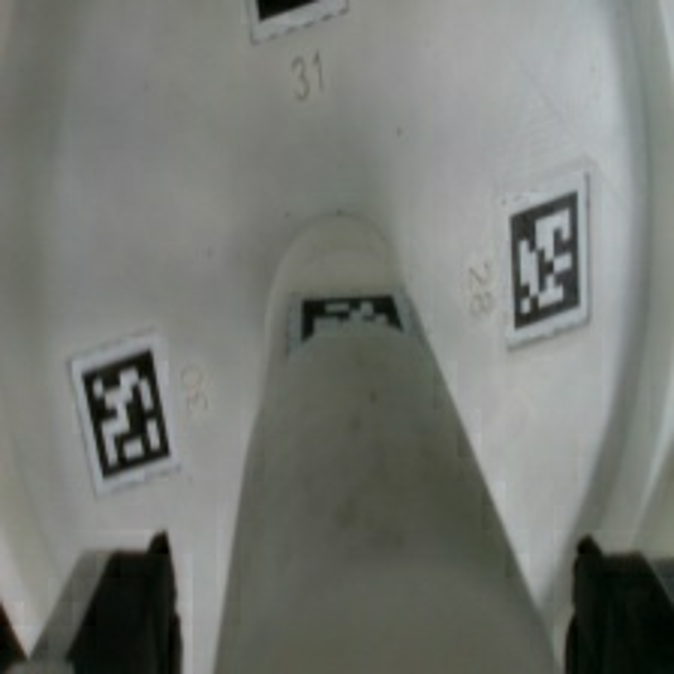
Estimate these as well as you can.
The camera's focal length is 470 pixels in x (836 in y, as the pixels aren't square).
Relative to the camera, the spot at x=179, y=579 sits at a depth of 0.149 metres.
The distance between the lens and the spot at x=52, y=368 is 0.134 metres.
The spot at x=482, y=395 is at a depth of 0.147 metres.
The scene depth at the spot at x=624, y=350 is 0.148 metres.
